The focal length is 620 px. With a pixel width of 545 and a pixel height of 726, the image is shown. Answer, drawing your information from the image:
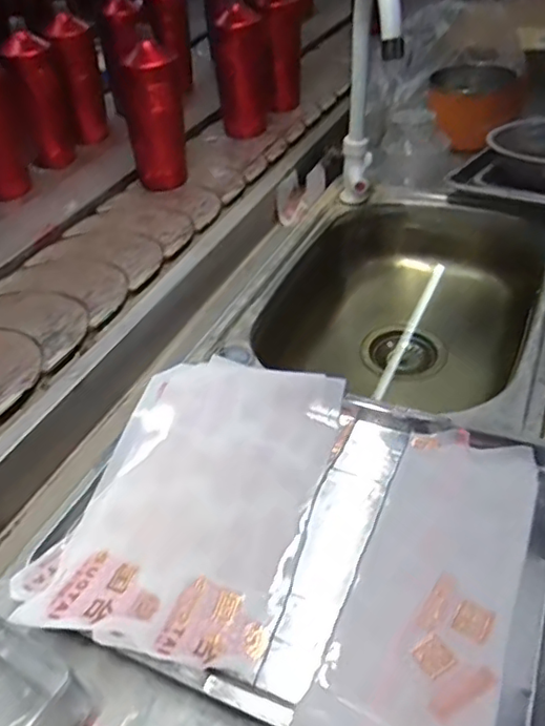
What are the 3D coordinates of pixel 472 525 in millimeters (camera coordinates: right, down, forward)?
(156, 128, 490)

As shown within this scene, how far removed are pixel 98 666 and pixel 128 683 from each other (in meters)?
0.024

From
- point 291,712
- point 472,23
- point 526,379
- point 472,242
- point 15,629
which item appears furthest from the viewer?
point 472,23

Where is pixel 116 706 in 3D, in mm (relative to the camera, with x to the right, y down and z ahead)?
(-103, 225, 403)

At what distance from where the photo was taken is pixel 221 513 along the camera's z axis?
1.708 ft

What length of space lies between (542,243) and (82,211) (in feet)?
2.067

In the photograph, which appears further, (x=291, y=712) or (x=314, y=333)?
(x=314, y=333)

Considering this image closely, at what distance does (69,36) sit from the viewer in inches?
38.32

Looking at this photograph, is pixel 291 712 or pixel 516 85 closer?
pixel 291 712

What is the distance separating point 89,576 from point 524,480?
35.4 cm

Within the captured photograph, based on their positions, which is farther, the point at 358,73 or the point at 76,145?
the point at 76,145

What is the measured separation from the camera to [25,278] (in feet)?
2.494

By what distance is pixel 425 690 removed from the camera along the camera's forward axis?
389 millimetres

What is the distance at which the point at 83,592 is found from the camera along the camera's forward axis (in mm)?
452

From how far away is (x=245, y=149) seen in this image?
3.296 feet

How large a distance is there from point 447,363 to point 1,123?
27.68 inches

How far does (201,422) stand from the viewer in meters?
0.584

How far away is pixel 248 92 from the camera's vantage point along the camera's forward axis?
1026 millimetres

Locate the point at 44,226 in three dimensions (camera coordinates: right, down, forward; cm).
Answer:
(-31.1, -18.6, 83.5)

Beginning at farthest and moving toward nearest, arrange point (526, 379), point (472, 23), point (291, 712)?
point (472, 23) → point (526, 379) → point (291, 712)

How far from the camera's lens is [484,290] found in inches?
32.22

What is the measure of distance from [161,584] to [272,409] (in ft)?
0.642

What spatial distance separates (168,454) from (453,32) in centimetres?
87.8
